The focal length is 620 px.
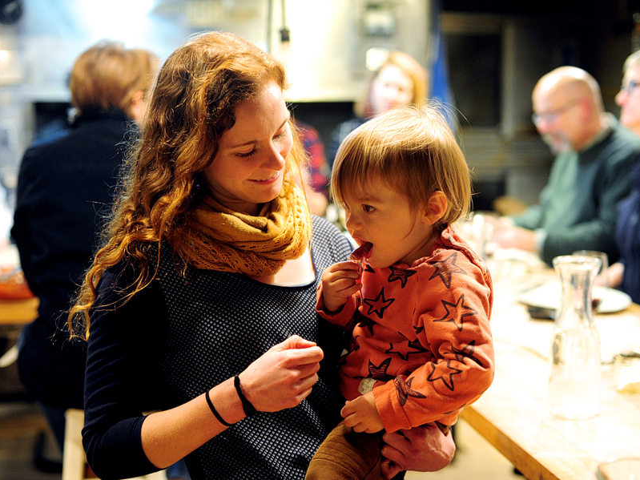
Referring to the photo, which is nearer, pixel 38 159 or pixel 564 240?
pixel 38 159

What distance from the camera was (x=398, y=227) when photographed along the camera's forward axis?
1007 mm

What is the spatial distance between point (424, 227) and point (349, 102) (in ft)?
14.1

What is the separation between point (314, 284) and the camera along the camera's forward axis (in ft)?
3.92

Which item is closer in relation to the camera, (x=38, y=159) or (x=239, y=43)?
(x=239, y=43)

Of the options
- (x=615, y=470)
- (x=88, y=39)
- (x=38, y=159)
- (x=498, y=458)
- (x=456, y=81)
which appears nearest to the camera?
(x=615, y=470)

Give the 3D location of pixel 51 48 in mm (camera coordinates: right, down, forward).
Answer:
(-1956, -1395, 4517)

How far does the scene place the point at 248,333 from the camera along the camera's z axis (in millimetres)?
1052

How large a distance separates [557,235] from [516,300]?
3.38 feet

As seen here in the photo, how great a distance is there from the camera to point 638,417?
1245 millimetres

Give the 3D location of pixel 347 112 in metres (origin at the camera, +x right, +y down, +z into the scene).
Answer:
(0.23, -1.08, 5.23)

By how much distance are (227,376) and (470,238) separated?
1329 millimetres

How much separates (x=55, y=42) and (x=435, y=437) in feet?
14.6

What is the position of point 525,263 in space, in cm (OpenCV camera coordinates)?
(83, 9, 250)

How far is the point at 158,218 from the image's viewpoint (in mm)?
1003

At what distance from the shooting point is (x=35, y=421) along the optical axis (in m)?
3.43

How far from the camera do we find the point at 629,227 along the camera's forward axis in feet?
8.37

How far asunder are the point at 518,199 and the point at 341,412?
6.04 m

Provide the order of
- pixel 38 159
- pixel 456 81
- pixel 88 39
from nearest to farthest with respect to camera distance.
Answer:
pixel 38 159 → pixel 88 39 → pixel 456 81

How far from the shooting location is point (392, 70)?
359cm

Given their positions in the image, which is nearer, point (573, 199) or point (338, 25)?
point (573, 199)

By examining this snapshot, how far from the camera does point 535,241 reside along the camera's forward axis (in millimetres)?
3077

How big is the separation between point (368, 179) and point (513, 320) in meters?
1.08
